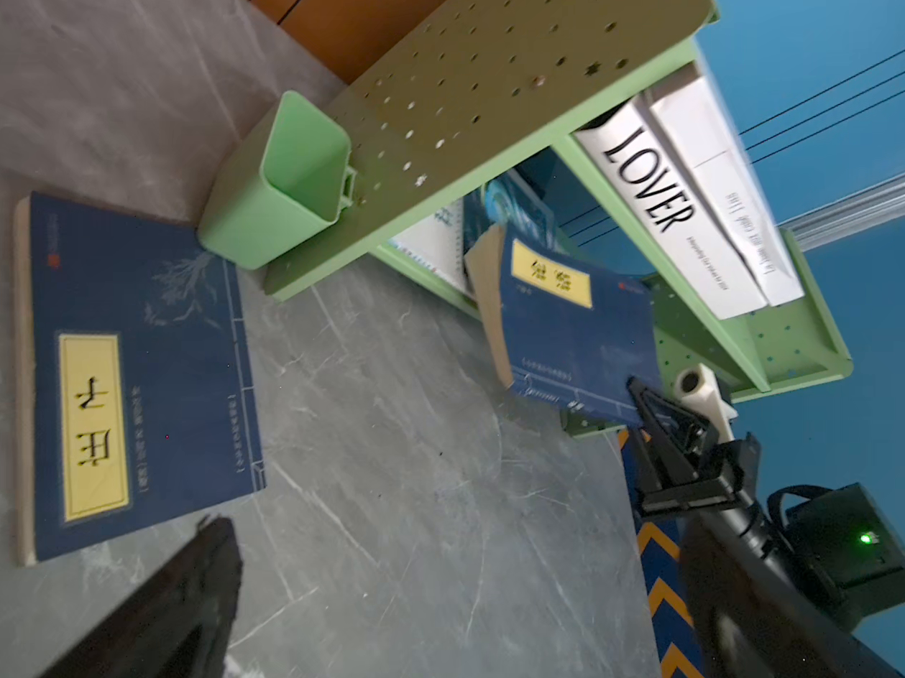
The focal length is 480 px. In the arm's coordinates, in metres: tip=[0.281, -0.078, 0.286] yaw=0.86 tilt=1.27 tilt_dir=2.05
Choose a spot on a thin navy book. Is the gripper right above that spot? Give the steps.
Thin navy book: pixel (138, 436)
Where the gripper would land: (17, 607)
Gap right in the picture ~ 0.020 m
Gap up in the picture ~ 0.081 m
Picture right, in the arm's axes = (cos(yaw), sin(yaw)) = (cos(0.86), sin(0.86)) = (0.652, 0.758)
Picture up, in the arm's axes = (-sin(yaw), cos(yaw)) = (-0.758, 0.652)
Move = gap right * picture right + gap up * picture up = 0.020 * (0.652, 0.758) + 0.081 * (-0.758, 0.652) = (-0.048, 0.068) m
New position = tip + move = (0.281, -0.078) + (-0.048, 0.068) = (0.233, -0.010) m
Length of the move = sqrt((-0.048)**2 + 0.068**2) = 0.083 m
Lined up (within 0.02 m)? 0.083 >= 0.02, so no
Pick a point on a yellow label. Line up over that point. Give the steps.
Yellow label: pixel (90, 353)
Where the gripper would land: (17, 607)
Gap right in the picture ~ -0.020 m, after correcting for the viewing angle (in raw pixels, the point is right of the landing spot)
Gap up in the picture ~ 0.115 m
Picture right, in the arm's axes = (cos(yaw), sin(yaw)) = (cos(0.86), sin(0.86)) = (0.652, 0.758)
Picture up, in the arm's axes = (-sin(yaw), cos(yaw)) = (-0.758, 0.652)
Move = gap right * picture right + gap up * picture up = -0.020 * (0.652, 0.758) + 0.115 * (-0.758, 0.652) = (-0.100, 0.060) m
New position = tip + move = (0.281, -0.078) + (-0.100, 0.060) = (0.181, -0.018) m
Length of the move = sqrt((-0.100)**2 + 0.060**2) = 0.117 m
Already lined up (within 0.02 m)? 0.117 >= 0.02, so no
